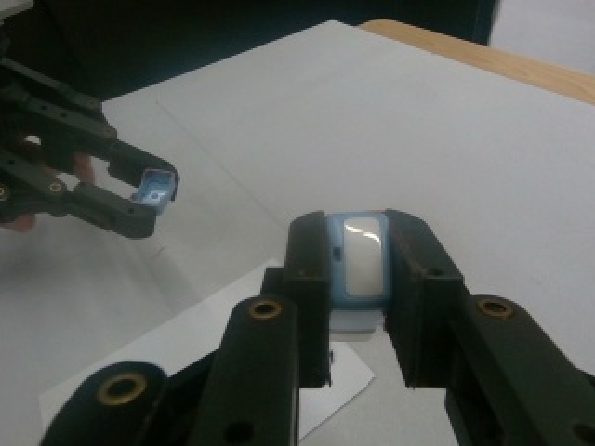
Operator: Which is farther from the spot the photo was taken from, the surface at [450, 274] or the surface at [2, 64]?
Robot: surface at [2, 64]
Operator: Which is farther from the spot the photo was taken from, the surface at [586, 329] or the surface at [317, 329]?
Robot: surface at [586, 329]
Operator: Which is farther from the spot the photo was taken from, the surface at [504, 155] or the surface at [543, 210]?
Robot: surface at [504, 155]
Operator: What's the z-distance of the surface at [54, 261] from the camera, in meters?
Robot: 0.302
